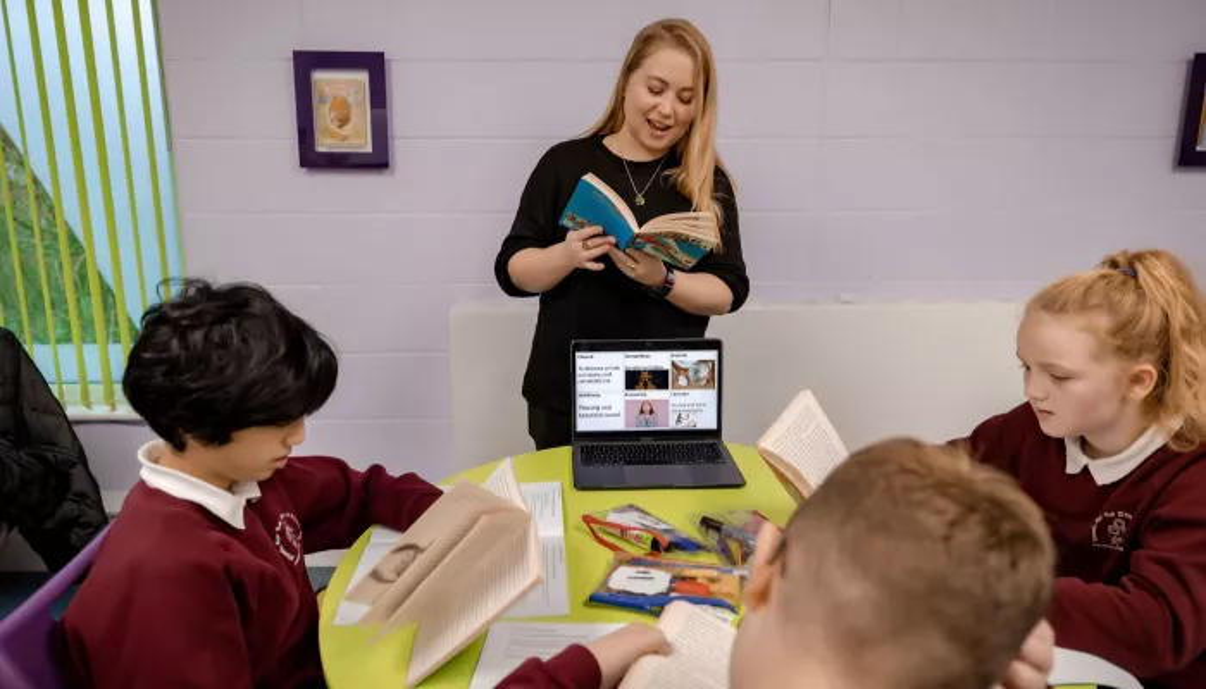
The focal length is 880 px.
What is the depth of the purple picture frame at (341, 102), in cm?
251.0
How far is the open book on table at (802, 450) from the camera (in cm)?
145.6
